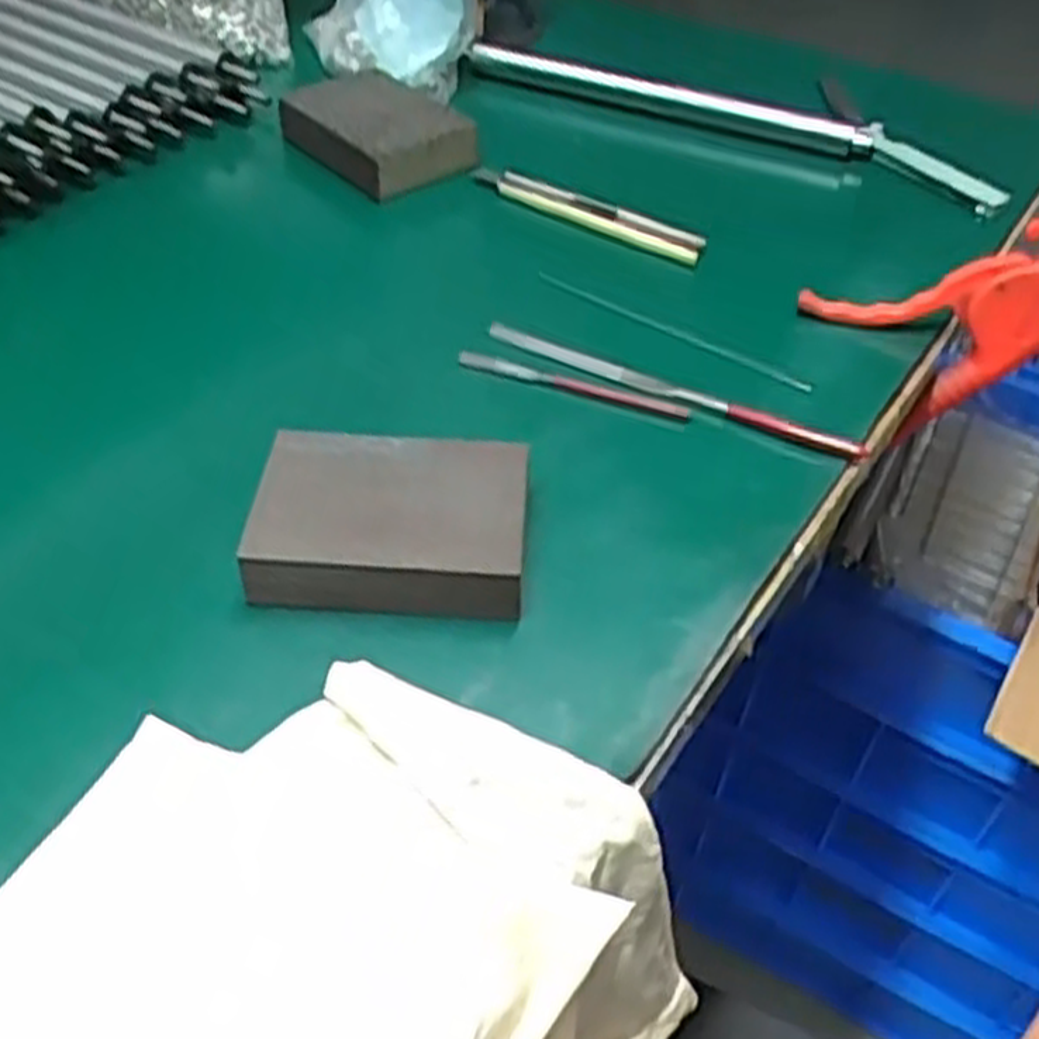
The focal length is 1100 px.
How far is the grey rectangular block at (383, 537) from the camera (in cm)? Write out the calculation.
Edge pixels: (247, 515), (524, 533)
Physical size ~ 10.2 cm
Size in pixels = sqrt((524 - 247)**2 + (533 - 515)**2) = 278 px
Depth = focal length * physical size / size in pixels = 1100 * 10.2 / 278 = 40.4 cm
